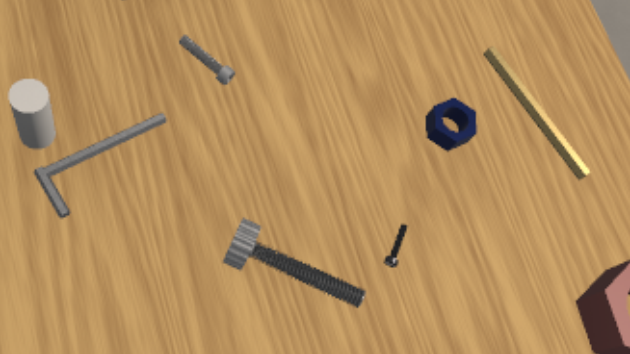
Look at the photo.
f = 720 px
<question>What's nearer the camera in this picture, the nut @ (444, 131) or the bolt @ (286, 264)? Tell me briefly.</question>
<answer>the bolt</answer>
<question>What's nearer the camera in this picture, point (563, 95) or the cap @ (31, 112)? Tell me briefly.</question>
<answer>the cap @ (31, 112)</answer>
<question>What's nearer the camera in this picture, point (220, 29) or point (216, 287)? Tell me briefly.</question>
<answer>point (216, 287)</answer>
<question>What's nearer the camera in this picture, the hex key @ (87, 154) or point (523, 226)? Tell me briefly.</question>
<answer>the hex key @ (87, 154)</answer>
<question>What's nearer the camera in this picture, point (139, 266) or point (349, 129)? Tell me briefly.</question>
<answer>point (139, 266)</answer>
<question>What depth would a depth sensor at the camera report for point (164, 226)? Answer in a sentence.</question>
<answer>Point (164, 226) sits about 282 millimeters away.</answer>
